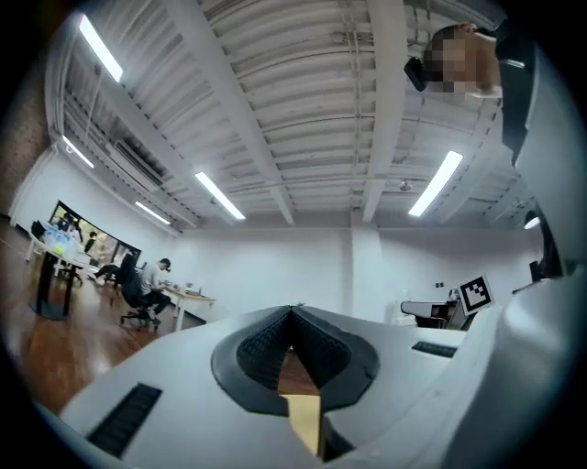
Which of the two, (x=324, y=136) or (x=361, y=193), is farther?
(x=361, y=193)

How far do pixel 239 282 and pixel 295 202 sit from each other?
6.983 ft

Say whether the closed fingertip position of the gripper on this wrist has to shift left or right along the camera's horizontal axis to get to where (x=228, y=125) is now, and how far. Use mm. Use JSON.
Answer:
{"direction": "left", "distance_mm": 855}

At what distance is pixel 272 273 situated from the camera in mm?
2791

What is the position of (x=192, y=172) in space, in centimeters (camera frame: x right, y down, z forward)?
(-191.6, -118.7, 219.2)

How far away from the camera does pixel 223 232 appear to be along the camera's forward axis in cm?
364.6

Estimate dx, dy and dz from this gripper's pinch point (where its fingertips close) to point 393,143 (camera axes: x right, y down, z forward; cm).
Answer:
(109.0, -105.1, 104.4)

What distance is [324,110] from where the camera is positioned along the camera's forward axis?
123.9 centimetres

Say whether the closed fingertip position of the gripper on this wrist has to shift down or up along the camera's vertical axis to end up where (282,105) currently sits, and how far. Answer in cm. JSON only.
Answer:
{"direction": "up", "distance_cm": 152.6}

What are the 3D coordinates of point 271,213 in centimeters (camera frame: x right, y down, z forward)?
(-49.7, -50.4, 334.3)

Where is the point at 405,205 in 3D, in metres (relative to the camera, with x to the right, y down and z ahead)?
(2.349, -0.598, 2.375)

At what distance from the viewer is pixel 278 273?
2769mm

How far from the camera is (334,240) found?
277.2cm

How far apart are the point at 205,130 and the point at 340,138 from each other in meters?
1.876

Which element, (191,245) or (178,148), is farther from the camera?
(191,245)

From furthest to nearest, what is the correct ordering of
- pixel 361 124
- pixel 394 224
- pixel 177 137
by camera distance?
pixel 394 224
pixel 177 137
pixel 361 124

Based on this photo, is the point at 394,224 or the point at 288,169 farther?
the point at 394,224

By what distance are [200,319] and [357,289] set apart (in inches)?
140.59

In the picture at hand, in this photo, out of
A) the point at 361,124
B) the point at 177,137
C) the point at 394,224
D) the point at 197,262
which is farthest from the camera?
the point at 197,262

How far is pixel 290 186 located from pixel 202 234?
3.200 meters

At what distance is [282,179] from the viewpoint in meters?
2.270

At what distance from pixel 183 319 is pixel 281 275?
2.569 m

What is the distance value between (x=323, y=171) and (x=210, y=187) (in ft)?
5.652

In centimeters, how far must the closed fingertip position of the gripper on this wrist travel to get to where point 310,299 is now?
258.7

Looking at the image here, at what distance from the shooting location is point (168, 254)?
3.941m

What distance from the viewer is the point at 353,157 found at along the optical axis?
1726mm

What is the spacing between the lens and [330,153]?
174.8cm
